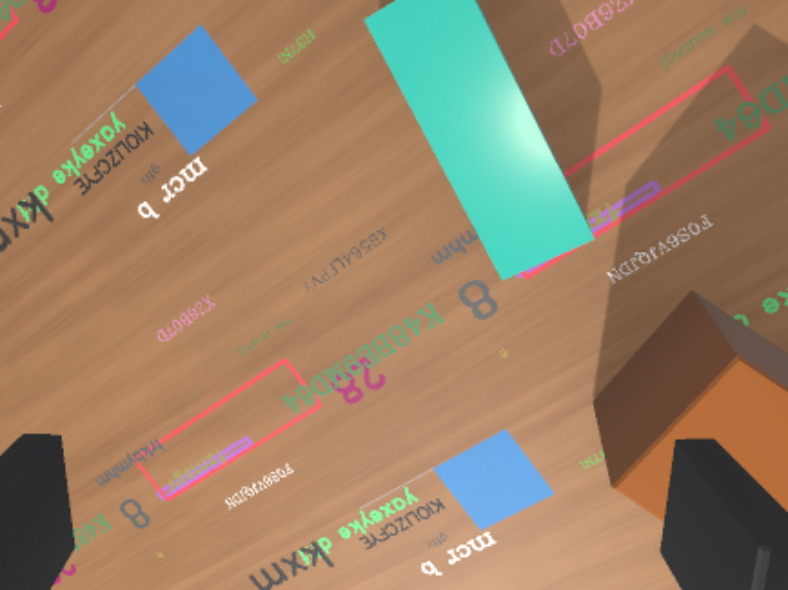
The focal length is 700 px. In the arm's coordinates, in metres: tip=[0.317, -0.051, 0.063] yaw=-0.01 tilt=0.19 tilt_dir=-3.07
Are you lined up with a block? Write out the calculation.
Block: pixel (480, 124)
Going straight down, the gripper lands at: (438, 272)
Offset right in the image ≈ 0.012 m
Offset up in the image ≈ 0.053 m
Image right, in the arm's axes = (cos(yaw), sin(yaw)) = (cos(-0.01), sin(-0.01)) = (1.000, -0.010)
Image up, in the arm's axes = (-sin(yaw), cos(yaw)) = (0.010, 1.000)
Move = offset right * image right + offset up * image up = 0.012 * (1.000, -0.010) + 0.053 * (0.010, 1.000) = (0.013, 0.053) m
Goal = tip + move = (0.317, -0.051) + (0.013, 0.053) = (0.330, 0.002) m
Length of the move = sqrt(0.013^2 + 0.053^2) = 0.055 m
Lined up (within 0.02 m)? 0.055 >= 0.02, so no
